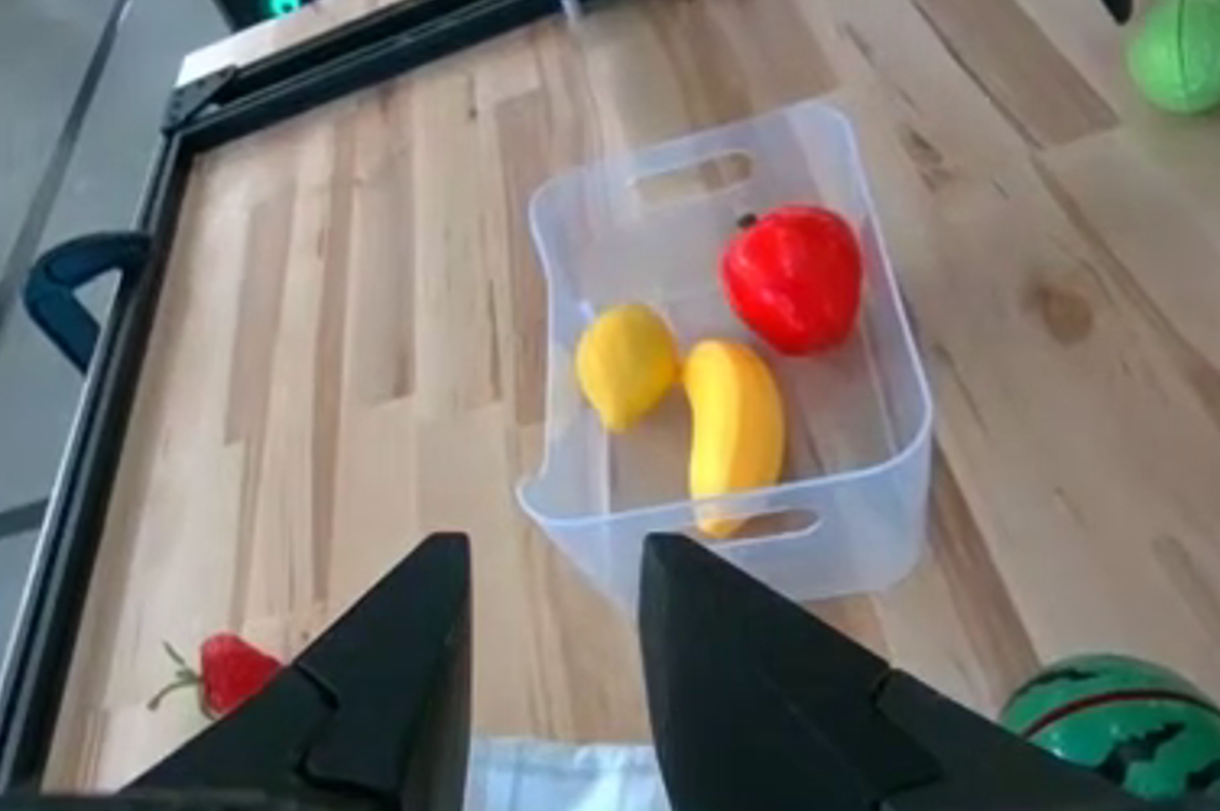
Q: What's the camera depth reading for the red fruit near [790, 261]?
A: 43.6 cm
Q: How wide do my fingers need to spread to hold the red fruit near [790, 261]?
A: 5.7 cm
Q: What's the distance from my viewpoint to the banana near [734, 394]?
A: 43.3 cm
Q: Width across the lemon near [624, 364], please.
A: 4.6 cm
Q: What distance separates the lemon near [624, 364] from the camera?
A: 46.8 cm
